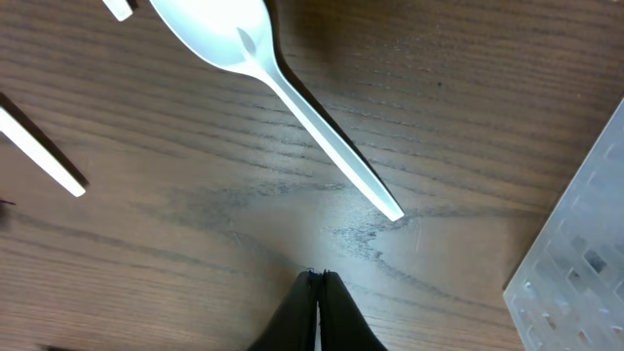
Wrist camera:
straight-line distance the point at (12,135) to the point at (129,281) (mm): 112
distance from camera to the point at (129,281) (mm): 217
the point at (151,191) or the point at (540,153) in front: point at (540,153)
